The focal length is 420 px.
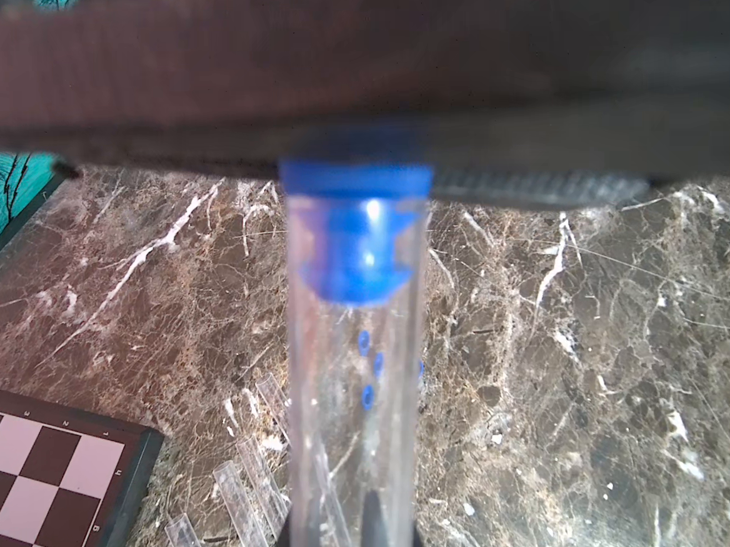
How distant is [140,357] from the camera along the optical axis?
343 millimetres

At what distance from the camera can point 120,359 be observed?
1.121 feet

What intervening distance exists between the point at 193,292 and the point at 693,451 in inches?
16.18

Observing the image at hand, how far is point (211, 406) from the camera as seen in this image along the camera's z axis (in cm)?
32.7

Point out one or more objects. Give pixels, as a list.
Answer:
- clear test tube [353,431]
- seated blue stopper [355,236]

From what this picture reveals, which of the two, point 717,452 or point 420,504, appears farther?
point 717,452

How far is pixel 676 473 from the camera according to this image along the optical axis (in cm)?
31.4

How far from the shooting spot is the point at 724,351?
35.7cm

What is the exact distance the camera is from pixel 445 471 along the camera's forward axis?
12.23 inches

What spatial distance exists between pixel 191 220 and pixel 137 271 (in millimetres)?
68

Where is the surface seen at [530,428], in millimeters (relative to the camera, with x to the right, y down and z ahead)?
(124, 110, 326)

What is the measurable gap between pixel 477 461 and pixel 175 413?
0.234 m

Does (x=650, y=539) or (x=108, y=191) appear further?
(x=108, y=191)

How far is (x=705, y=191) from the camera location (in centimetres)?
43.3

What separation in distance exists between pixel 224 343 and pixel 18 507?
0.166m

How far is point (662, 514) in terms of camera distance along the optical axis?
30.2cm

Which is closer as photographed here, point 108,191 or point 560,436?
point 560,436

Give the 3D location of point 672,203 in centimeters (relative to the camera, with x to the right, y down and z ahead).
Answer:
(29.5, -6.4, 42.6)
